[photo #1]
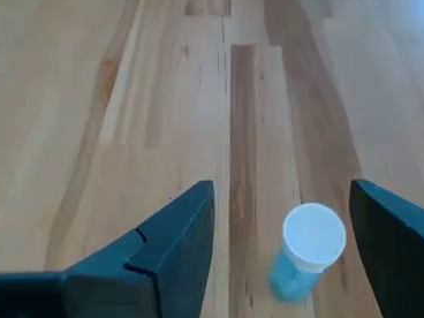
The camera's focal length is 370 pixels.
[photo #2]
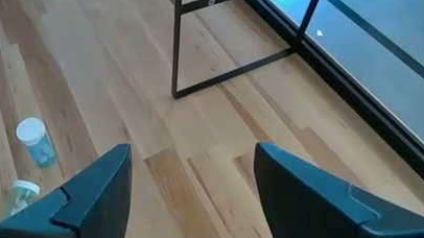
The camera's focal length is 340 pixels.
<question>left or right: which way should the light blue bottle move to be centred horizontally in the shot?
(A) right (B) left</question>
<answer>A</answer>
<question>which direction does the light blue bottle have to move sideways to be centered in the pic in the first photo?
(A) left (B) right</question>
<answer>A</answer>
